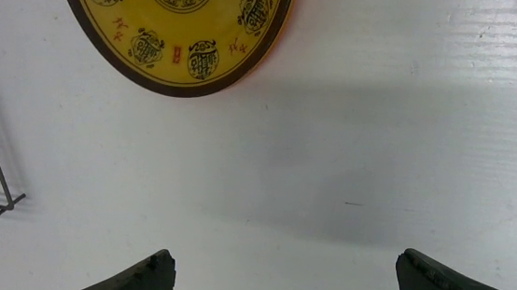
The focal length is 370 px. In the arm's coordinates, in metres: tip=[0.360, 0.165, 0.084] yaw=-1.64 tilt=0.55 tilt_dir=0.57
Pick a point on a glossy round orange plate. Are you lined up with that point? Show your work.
Glossy round orange plate: pixel (184, 34)
Going straight down, the gripper lands at: (337, 180)
Gap right in the image ≈ -0.091 m
Gap up in the image ≈ 0.085 m
Image right, in the arm's axes = (cos(yaw), sin(yaw)) = (cos(-1.64), sin(-1.64)) = (-0.069, -0.998)
Image up, in the arm's axes = (-sin(yaw), cos(yaw)) = (0.998, -0.069)
Move = gap right × image right + gap up × image up = -0.091 × (-0.069, -0.998) + 0.085 × (0.998, -0.069) = (0.091, 0.085) m
Goal = tip + move = (0.360, 0.165) + (0.091, 0.085) = (0.451, 0.250) m
Distance to move = √(0.091² + 0.085²) = 0.125 m
Lined up (within 0.02 m)? 0.125 ≥ 0.02, so no
